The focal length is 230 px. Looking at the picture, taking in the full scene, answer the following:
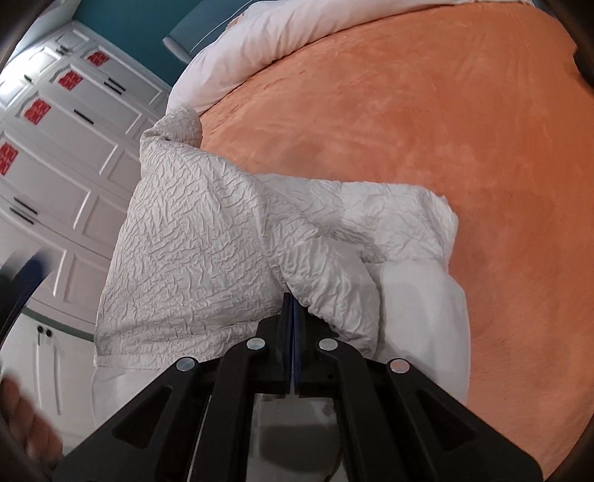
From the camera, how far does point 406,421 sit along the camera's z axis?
0.139 ft

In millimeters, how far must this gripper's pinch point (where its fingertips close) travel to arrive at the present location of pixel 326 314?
42

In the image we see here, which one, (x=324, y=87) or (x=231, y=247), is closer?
(x=231, y=247)

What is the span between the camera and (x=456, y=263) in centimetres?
12.6

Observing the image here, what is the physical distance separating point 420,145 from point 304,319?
18.7 cm

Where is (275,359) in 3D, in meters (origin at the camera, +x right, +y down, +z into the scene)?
(-0.008, 0.040, 0.071)

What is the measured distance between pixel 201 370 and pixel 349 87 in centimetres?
37.1

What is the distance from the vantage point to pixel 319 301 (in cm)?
9.1

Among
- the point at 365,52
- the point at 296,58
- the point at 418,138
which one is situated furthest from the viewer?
the point at 296,58

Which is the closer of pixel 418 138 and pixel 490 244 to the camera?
pixel 490 244

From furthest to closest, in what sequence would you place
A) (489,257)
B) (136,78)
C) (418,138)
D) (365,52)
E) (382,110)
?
1. (136,78)
2. (365,52)
3. (382,110)
4. (418,138)
5. (489,257)

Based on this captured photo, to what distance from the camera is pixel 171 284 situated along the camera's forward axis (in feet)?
0.33

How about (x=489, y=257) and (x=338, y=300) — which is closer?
(x=338, y=300)

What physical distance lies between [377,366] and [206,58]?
1.00 m

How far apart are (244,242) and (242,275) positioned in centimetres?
1.6

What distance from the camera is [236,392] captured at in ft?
0.17

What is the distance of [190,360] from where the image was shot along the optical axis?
64 millimetres

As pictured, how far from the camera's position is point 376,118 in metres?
0.22

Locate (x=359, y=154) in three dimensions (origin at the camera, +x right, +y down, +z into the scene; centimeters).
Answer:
(6.4, -9.0, 21.7)

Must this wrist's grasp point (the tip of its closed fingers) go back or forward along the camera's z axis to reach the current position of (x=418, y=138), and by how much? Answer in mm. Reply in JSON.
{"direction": "forward", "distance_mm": 52}

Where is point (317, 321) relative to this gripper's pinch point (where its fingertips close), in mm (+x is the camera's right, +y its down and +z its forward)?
(7, -3, -39)

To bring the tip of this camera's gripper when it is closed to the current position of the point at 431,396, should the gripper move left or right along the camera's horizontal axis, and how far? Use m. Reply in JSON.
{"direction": "right", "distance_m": 0.038}

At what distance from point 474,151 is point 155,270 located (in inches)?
9.70

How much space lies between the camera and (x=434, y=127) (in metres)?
0.17

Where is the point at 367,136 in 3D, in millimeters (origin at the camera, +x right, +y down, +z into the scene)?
(76, -114, 220)

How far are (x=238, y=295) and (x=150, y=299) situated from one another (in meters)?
0.05

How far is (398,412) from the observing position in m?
0.05
